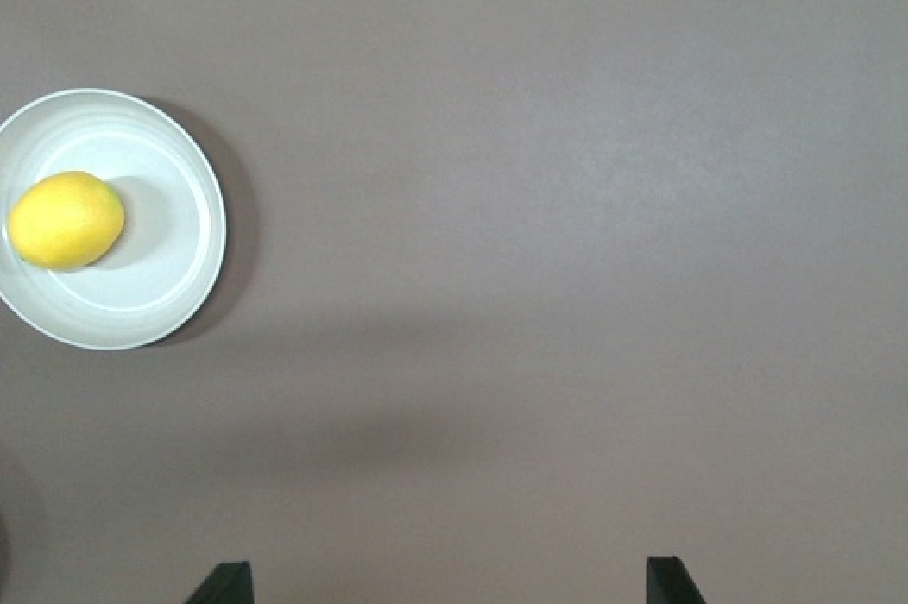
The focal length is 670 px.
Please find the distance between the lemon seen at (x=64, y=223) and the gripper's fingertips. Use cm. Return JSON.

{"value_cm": 44.3}

